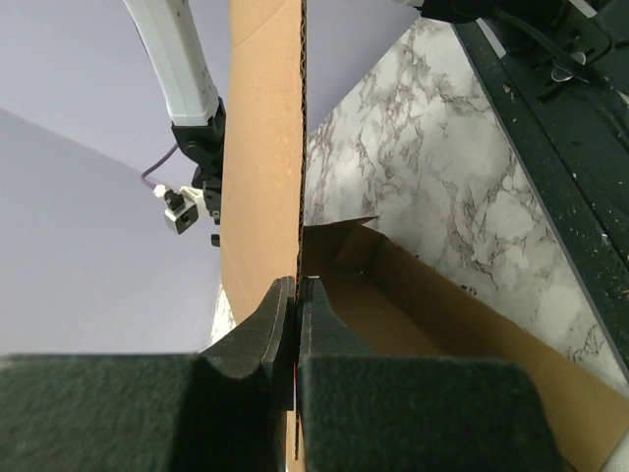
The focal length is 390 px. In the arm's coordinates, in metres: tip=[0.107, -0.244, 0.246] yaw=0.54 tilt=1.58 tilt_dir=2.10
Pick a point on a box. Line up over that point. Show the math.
Box: at (405, 310)
Spot straight below the gripper: (580, 405)
Gap right in the image ≈ -0.129 m
Gap up in the image ≈ 0.133 m
Image right, in the arm's axes = (cos(yaw), sin(yaw)) = (cos(0.54), sin(0.54)) = (0.858, 0.514)
Image up, in the arm's axes = (-sin(yaw), cos(yaw)) = (-0.514, 0.858)
Move = gap right × image right + gap up × image up = -0.129 × (0.858, 0.514) + 0.133 × (-0.514, 0.858) = (-0.179, 0.048) m
New position = tip + move = (0.107, -0.244) + (-0.179, 0.048) = (-0.072, -0.196) m
Distance to move = √((-0.179)² + 0.048²) = 0.185 m
Lined up to begin with (within 0.02 m)? 0.185 ≥ 0.02, so no
